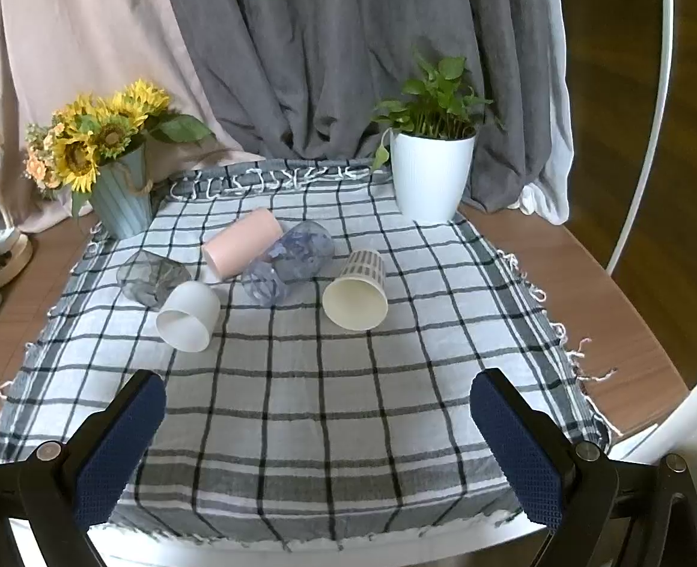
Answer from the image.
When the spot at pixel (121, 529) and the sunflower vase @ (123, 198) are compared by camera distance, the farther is the sunflower vase @ (123, 198).
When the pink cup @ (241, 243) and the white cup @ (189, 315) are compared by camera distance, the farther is the pink cup.
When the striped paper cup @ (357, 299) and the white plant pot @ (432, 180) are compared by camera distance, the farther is the white plant pot.
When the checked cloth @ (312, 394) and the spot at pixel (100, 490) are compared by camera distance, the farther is the checked cloth @ (312, 394).
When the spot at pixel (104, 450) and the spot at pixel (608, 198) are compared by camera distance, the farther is the spot at pixel (608, 198).
